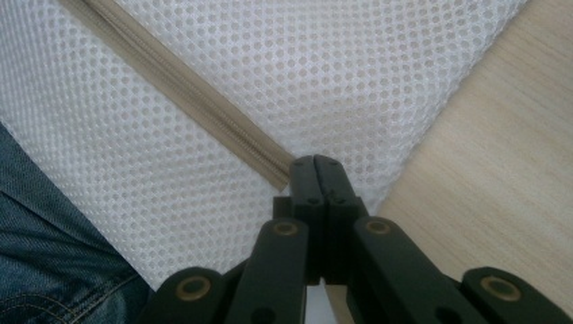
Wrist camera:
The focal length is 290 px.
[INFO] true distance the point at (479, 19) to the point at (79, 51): 14 cm
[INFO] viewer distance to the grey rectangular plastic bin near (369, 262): no grey rectangular plastic bin in this image
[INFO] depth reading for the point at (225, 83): 10 cm
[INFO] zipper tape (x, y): (196, 95)
